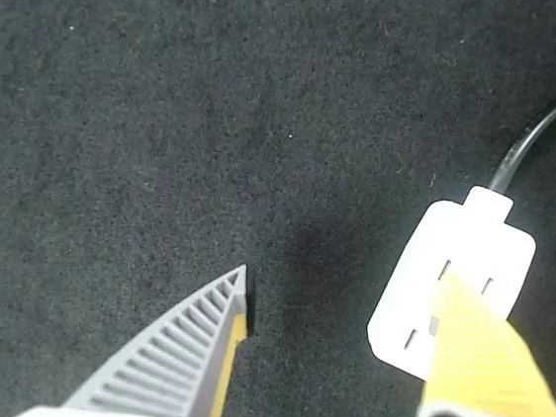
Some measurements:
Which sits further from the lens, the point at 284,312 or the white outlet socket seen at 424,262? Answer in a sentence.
I'd go with the point at 284,312.
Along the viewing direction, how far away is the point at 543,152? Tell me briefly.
Close to 13.7 centimeters.
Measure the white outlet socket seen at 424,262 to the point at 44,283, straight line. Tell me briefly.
Looks like 12.0 centimeters.
